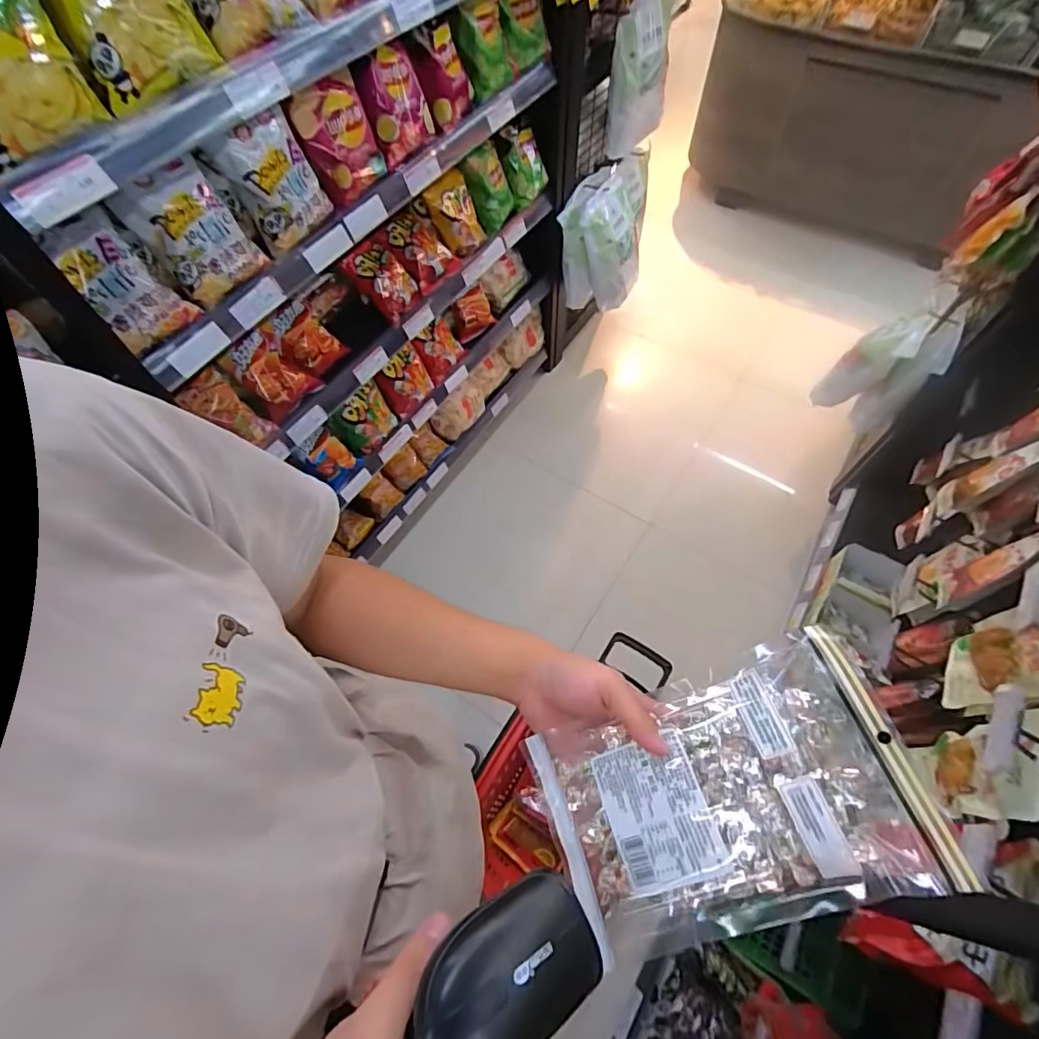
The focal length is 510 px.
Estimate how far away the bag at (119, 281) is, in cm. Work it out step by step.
Opposite edges: (68, 223), (172, 336)
Real size ≈ 23.6 cm
Size in pixels = √((172 - 68)² + (336 - 223)²) = 154 px
Depth = focal length · real size / size in pixels = 510 · 23.6 / 154 = 78.2 cm
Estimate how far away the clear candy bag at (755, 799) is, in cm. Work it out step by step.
Opposite edges: (569, 881), (908, 755)
Real size ≈ 24.6 cm
Size in pixels = √((908 - 569)² + (881 - 755)²) = 362 px
Depth = focal length · real size / size in pixels = 510 · 24.6 / 362 = 34.7 cm
